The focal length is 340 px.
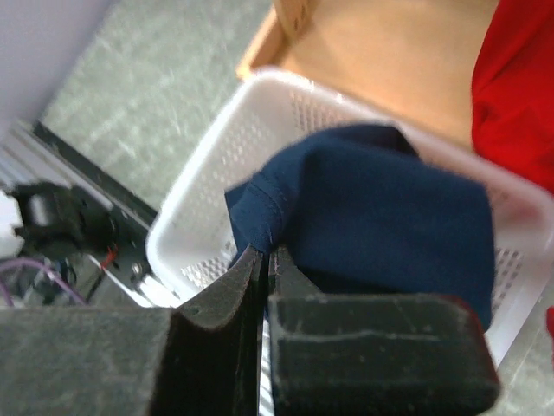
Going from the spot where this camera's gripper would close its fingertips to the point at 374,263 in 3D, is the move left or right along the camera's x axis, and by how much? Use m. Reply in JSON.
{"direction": "right", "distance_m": 0.051}

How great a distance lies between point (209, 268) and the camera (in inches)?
16.34

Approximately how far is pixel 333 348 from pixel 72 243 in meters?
0.46

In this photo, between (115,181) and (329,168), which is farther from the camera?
(115,181)

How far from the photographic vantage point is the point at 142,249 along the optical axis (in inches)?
19.39

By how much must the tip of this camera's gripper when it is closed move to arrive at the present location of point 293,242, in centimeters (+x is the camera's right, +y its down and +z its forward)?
(0.7, 0.0, 0.8)

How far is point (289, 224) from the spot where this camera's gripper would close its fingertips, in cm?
1.3

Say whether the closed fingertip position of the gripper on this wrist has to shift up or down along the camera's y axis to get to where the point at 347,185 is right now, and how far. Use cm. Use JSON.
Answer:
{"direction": "up", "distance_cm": 2.7}

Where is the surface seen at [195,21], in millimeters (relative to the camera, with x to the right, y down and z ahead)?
(-144, -300, 550)

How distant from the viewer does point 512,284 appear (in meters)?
0.30

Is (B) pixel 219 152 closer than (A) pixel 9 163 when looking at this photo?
Yes

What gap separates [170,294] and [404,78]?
0.43 m

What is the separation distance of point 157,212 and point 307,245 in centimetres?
39.8

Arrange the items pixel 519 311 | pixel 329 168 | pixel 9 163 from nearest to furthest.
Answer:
1. pixel 329 168
2. pixel 519 311
3. pixel 9 163

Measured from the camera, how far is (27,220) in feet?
1.21

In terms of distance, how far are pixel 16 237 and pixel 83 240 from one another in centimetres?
7.6

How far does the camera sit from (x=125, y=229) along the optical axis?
505mm

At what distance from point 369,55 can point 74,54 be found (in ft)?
1.75

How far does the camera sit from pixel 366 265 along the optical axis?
0.18 meters

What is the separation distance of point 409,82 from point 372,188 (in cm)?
32.4

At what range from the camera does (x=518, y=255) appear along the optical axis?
0.31 metres

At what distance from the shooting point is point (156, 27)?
1.864 feet

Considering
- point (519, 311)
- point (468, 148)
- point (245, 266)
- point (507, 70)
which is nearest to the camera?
point (245, 266)

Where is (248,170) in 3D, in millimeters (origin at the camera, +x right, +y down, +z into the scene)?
(-46, -45, 440)

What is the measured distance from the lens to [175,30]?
55.7 centimetres

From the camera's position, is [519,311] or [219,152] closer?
[519,311]

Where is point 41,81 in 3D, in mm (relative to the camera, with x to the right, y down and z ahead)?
(-434, -223, 604)
